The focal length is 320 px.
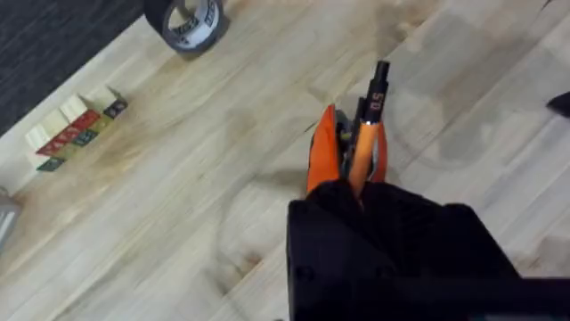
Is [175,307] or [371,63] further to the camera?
[371,63]

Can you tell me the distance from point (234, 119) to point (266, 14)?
173mm

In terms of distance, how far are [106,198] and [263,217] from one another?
0.231 m

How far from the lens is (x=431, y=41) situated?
0.480 meters

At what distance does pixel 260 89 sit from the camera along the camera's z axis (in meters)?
0.484

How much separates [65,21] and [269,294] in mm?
1061

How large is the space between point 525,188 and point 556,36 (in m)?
0.230

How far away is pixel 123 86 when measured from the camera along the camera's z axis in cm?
49.9

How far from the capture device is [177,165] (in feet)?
1.553

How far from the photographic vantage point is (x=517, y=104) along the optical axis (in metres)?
0.458

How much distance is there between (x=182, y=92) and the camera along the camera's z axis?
1.612 feet

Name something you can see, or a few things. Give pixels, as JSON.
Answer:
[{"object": "pen", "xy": [367, 134]}]

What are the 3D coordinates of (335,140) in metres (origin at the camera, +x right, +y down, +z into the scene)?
(0.061, -0.027, 0.372)

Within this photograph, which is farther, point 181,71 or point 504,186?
point 181,71

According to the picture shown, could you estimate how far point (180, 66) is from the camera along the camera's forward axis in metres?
0.498

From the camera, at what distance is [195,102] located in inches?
19.19

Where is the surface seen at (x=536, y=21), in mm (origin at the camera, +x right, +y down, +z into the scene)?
(372, -208, 475)

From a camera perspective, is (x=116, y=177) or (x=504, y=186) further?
(x=116, y=177)
